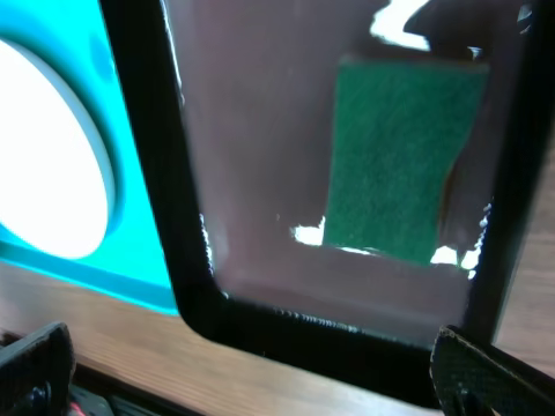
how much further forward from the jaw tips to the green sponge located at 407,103 Still 8.2 centimetres.
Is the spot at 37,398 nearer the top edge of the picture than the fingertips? No.
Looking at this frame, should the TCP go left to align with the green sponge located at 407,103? No.
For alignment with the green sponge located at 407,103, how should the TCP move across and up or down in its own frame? Shift 6.2 centimetres to the right and 4.7 centimetres up.
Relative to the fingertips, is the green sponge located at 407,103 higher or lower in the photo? The green sponge located at 407,103 is higher in the photo.
